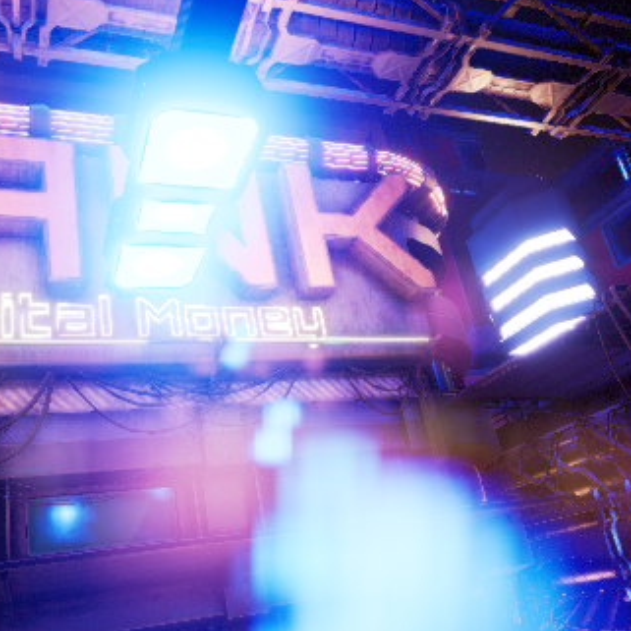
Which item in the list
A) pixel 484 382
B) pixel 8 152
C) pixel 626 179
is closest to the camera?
pixel 8 152

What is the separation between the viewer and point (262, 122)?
132 centimetres

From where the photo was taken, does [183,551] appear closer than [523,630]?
Yes

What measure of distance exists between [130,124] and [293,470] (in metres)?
13.3

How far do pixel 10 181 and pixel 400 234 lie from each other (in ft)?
30.3

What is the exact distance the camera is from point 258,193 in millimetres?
14476

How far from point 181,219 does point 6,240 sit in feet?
39.9

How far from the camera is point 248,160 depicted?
141cm

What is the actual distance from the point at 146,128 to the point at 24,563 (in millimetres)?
7281

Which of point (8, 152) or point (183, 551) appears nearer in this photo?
point (183, 551)

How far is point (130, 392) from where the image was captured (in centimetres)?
1230

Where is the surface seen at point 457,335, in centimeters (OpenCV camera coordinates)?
(380, 64, 1778)

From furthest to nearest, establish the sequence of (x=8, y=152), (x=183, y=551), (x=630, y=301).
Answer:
(x=8, y=152) → (x=630, y=301) → (x=183, y=551)

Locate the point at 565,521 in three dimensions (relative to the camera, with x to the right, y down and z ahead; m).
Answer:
(7.59, 6.44, 19.59)

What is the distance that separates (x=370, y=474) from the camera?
1502 cm

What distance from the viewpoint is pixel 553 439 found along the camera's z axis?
745 inches

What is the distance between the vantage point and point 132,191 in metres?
1.41

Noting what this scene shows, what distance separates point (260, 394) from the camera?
13.5 m

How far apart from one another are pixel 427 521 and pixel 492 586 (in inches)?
203

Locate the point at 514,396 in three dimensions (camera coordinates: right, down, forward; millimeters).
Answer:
(4884, 2106, 16145)

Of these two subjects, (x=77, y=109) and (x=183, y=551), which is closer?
(x=183, y=551)

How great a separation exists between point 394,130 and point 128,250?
7103cm

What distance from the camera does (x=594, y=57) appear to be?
18.2 metres
